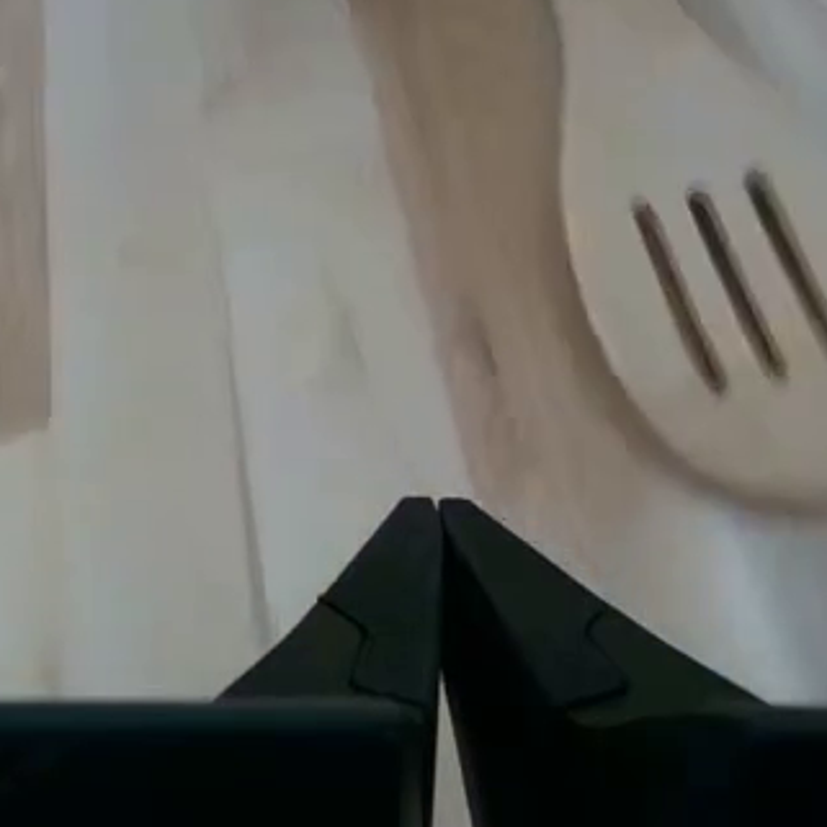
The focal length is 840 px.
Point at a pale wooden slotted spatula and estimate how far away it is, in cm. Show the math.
Pixel: (756, 305)
Edges: (577, 274), (809, 144)
Apparent size = sqrt((809 - 577)^2 + (274 - 144)^2) = 266 px
True size ≈ 5.8 cm
Distance from the camera = focal length * true size / apparent size = 840 * 5.8 / 266 = 18.3 cm
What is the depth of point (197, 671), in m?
0.159
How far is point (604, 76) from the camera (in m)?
0.197
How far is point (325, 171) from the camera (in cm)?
20.1
